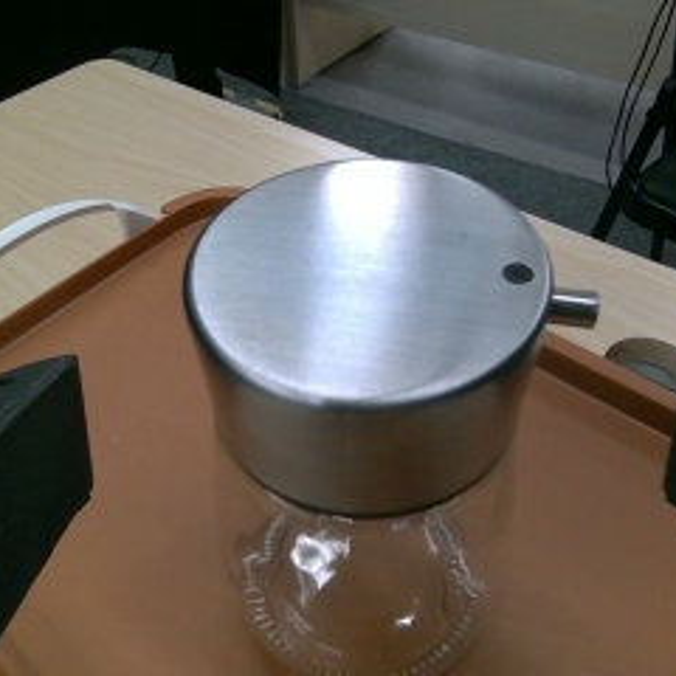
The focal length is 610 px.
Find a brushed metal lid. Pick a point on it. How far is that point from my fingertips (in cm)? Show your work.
Where the fingertips would meet: at (368, 373), depth ~ 11.2 cm
Brushed metal lid: at (367, 274), depth ~ 8.3 cm
Forward = object depth - fingertip depth = 8.3 - 11.2 = -2.9 cm
Right of the fingertips ~ -0.2 cm
Down from the fingertips ~ -1.5 cm
Straight-line distance = sqrt(forward**2 + right**2 + down**2) = sqrt((-2.9)**2 + (-0.2)**2 + (-1.5)**2) = 3.3 cm
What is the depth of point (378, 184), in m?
0.097
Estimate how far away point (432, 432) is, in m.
0.074
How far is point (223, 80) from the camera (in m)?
1.732
